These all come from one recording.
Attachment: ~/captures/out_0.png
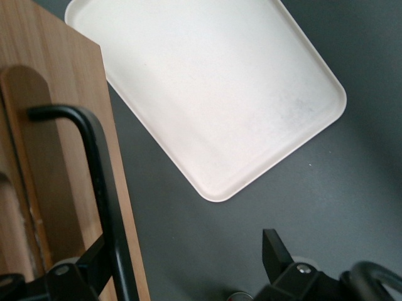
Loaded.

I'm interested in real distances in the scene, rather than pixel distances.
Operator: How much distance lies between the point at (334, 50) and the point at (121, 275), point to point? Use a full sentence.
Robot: Measured in 3D, the distance from the point at (334, 50) to the point at (121, 275) is 39.0 cm.
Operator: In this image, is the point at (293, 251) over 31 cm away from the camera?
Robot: Yes.
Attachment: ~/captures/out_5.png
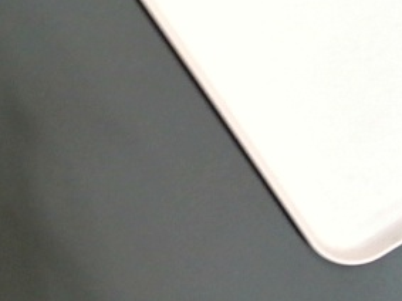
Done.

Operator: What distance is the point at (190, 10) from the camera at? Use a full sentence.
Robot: The point at (190, 10) has a depth from the camera of 37.7 cm.
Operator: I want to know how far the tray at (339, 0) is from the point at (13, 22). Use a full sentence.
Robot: The segment joining the tray at (339, 0) and the point at (13, 22) has a length of 22.3 cm.
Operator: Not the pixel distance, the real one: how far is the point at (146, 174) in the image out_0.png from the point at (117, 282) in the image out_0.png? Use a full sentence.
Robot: The point at (117, 282) in the image out_0.png lies at a distance from the point at (146, 174) in the image out_0.png of about 29.0 cm.
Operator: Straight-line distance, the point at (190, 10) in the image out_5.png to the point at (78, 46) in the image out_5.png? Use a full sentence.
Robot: The straight-line distance between the point at (190, 10) in the image out_5.png and the point at (78, 46) in the image out_5.png is 8.1 cm.
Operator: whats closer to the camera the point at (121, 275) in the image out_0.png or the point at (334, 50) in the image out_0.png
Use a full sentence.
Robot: From the camera's viewpoint, the closer of the point at (121, 275) in the image out_0.png and the point at (334, 50) in the image out_0.png is the point at (121, 275) in the image out_0.png.
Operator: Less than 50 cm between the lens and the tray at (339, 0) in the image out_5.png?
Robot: Yes.
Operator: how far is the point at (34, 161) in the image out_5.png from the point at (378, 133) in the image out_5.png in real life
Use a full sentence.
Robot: The real-world distance between the point at (378, 133) in the image out_5.png and the point at (34, 161) in the image out_5.png is approximately 24.4 cm.
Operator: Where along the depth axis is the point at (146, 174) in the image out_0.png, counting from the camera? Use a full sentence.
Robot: In camera coordinates, the point at (146, 174) in the image out_0.png has a depth of 40.3 cm.
